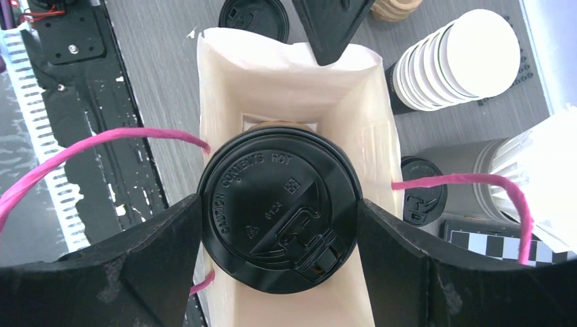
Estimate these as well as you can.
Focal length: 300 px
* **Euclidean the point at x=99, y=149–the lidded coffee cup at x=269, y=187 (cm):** 34.9
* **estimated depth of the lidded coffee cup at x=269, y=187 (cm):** 14.2
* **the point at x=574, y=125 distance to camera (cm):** 30.0
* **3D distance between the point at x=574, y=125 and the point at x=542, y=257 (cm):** 34.1
